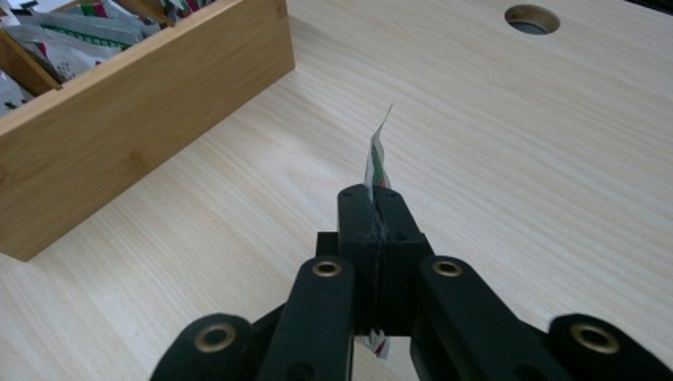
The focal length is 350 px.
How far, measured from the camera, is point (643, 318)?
182 mm

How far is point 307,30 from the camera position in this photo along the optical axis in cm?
32.1

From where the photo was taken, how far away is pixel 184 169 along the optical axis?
0.783 feet

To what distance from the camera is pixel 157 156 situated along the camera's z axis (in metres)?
0.235

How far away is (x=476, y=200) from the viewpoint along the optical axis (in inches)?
8.73

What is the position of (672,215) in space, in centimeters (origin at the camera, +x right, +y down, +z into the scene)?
(20.9, 1.6, 21.4)

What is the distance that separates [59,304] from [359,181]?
18.8 centimetres

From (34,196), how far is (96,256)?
46 millimetres

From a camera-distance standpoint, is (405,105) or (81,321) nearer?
(81,321)

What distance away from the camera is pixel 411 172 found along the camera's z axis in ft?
0.768

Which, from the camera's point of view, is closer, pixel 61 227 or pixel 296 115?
pixel 61 227

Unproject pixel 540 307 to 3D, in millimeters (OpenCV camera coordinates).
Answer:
(111, 64, 186)

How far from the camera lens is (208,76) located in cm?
23.0

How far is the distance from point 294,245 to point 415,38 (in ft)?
0.726

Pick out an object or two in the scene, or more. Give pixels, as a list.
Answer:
- sachet (376, 156)

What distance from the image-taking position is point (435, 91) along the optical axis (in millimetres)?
275

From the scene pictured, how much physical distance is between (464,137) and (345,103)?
3.64 inches
